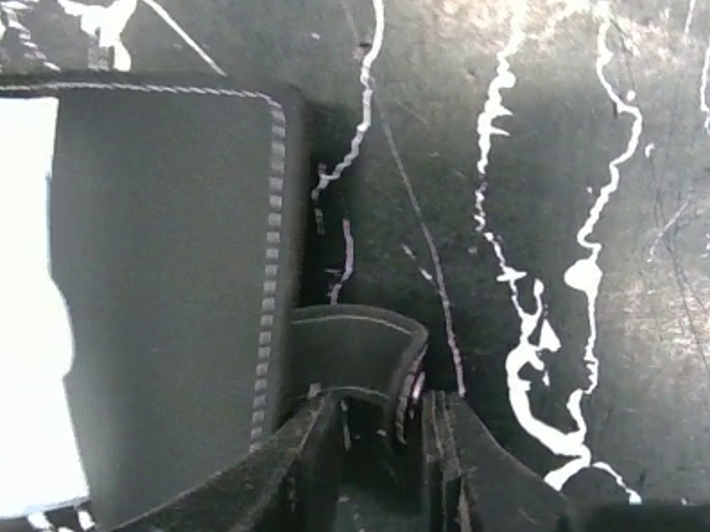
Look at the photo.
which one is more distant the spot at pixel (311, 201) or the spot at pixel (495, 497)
spot at pixel (311, 201)
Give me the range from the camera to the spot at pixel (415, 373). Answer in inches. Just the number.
6.0
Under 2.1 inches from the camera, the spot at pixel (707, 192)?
Nope.
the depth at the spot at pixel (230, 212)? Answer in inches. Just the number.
5.8
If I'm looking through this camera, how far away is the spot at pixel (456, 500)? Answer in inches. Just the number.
3.8
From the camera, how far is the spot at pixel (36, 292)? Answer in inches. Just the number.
6.3
